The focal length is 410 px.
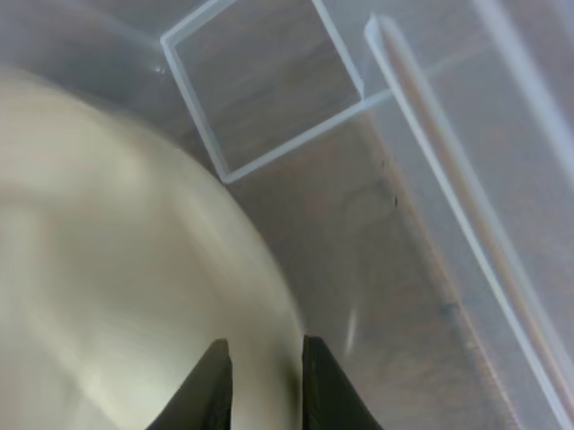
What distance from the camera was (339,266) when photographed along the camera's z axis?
172 mm

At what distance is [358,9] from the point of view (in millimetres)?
167

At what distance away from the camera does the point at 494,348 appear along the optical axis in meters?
0.161

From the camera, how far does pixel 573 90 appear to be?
0.149 metres

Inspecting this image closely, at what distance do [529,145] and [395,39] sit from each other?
0.064 metres

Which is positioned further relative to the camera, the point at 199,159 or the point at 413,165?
the point at 199,159

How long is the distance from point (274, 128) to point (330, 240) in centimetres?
5.4

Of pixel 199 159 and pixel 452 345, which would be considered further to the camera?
pixel 199 159

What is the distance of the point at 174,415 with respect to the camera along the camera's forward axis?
62mm

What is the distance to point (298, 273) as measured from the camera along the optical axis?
177mm

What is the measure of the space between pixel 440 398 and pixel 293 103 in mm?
134

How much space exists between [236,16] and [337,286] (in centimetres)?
12.5

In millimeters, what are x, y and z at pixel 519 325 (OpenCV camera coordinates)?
(87, 41, 158)

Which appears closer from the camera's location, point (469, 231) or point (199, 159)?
point (469, 231)

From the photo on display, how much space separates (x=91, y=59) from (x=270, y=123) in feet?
0.276

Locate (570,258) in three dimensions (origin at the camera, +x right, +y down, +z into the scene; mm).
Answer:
(101, 15, 152)

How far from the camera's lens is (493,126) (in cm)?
15.7

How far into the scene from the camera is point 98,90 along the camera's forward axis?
0.186m

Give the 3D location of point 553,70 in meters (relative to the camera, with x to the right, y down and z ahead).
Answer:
(0.094, -0.051, 0.150)

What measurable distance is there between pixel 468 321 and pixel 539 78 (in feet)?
0.307

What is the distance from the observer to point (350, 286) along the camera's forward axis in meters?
0.172
